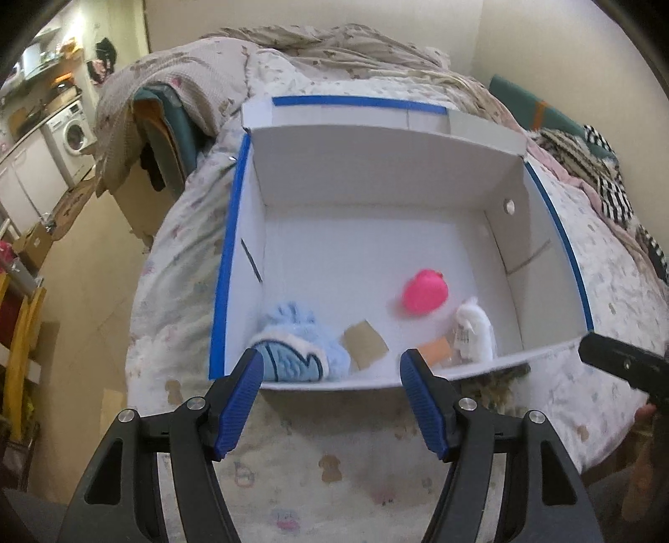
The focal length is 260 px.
line length point x=441, y=115 to the white cardboard box at x=376, y=171: 292 millimeters
the pink toy distance from lens: 246 millimeters
less depth (the light blue plush vs point x=385, y=129): the light blue plush
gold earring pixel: not in frame
